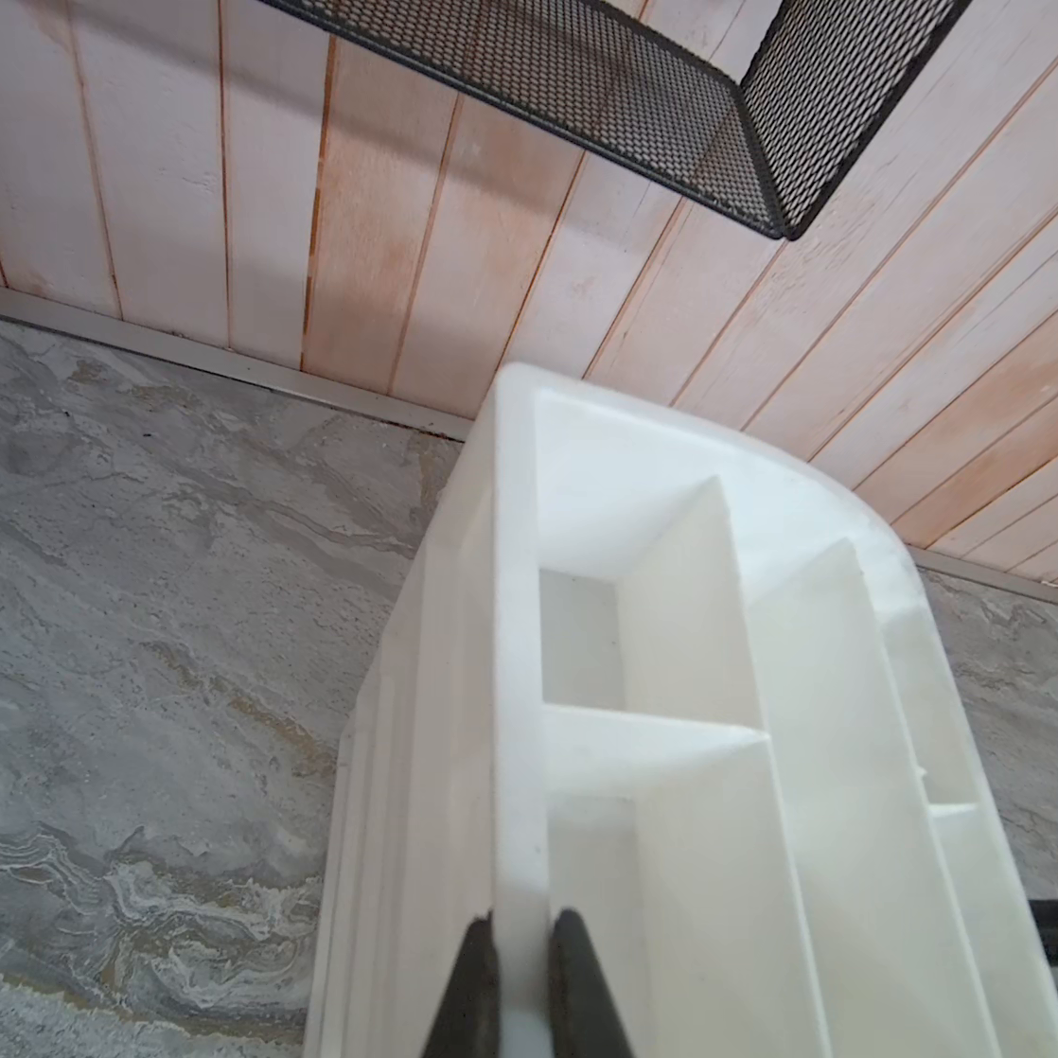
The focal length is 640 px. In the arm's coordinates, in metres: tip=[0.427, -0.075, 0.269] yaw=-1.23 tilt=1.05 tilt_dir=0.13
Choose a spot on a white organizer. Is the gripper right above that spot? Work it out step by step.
White organizer: at (658, 731)
Going straight down, the gripper lands at: (336, 976)
Offset right in the picture ≈ 0.042 m
Offset up in the picture ≈ 0.043 m
Picture right, in the arm's axes = (cos(yaw), sin(yaw)) = (cos(-1.23), sin(-1.23)) = (0.334, -0.942)
Picture up, in the arm's axes = (-sin(yaw), cos(yaw)) = (0.942, 0.334)
Move = offset right × picture right + offset up × picture up = 0.042 × (0.334, -0.942) + 0.043 × (0.942, 0.334) = (0.055, -0.025) m
Goal = tip + move = (0.427, -0.075) + (0.055, -0.025) = (0.482, -0.100) m
Distance to move = √(0.055² + (-0.025)²) = 0.060 m
Lined up (within 0.02 m)? 0.060 ≥ 0.02, so no
